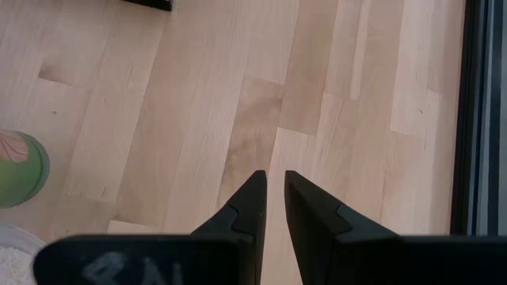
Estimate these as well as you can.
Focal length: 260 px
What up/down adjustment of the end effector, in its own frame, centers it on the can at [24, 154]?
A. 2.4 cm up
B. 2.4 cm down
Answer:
B
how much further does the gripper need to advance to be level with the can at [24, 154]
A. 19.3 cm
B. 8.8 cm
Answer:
B
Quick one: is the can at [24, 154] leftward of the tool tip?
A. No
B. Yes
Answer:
B
